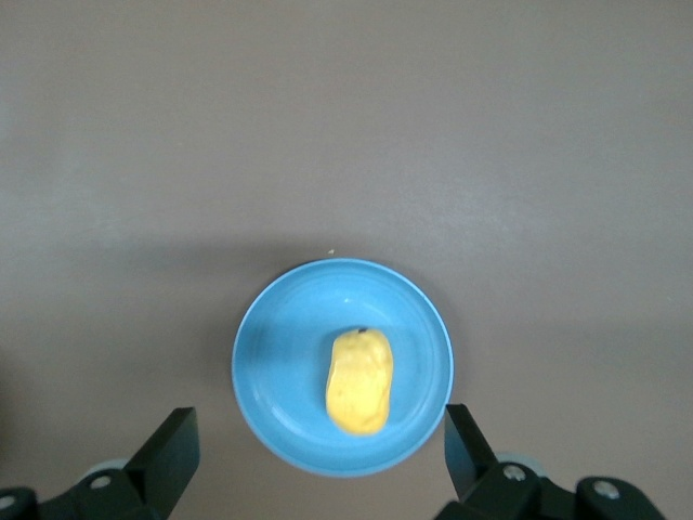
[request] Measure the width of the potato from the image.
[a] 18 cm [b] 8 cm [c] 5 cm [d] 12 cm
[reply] c
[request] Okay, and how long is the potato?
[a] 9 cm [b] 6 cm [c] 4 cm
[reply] a
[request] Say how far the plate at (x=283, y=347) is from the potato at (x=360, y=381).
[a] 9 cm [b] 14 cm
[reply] a
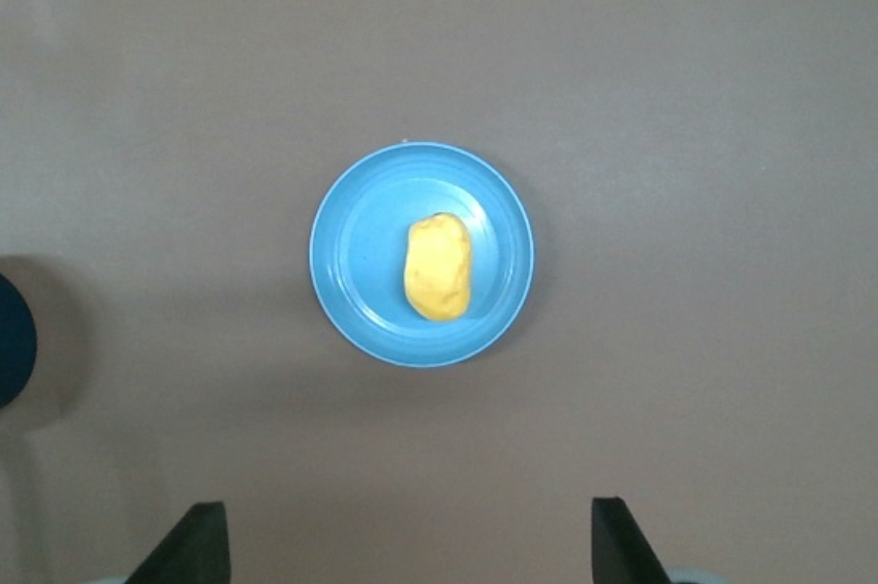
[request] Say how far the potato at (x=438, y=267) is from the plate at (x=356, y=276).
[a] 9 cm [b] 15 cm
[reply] a
